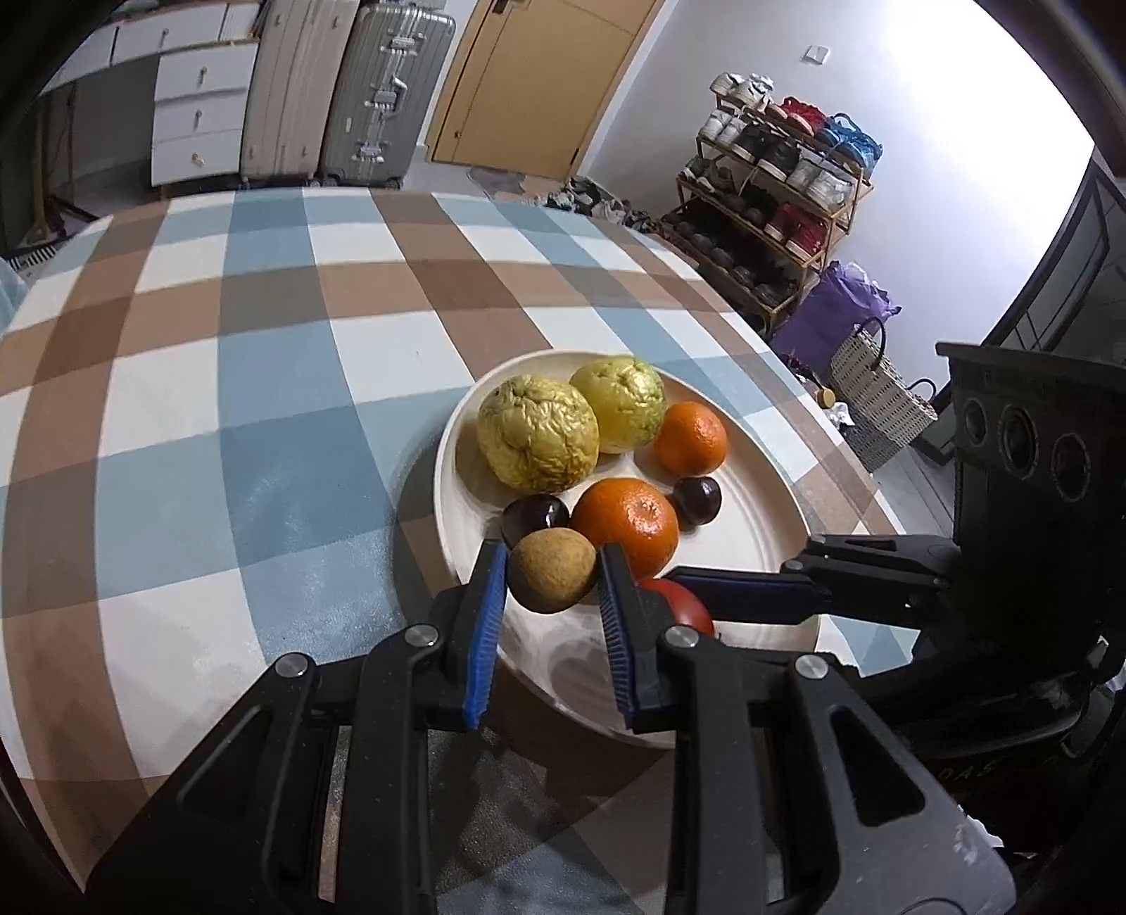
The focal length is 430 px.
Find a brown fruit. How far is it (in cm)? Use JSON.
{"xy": [553, 569], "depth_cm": 11.2}
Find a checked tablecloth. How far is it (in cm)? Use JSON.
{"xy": [212, 423], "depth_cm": 14.5}
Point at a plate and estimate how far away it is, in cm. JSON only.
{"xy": [761, 535], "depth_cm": 22.3}
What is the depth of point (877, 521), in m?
0.313
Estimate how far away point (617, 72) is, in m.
1.757
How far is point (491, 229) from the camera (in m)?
0.361
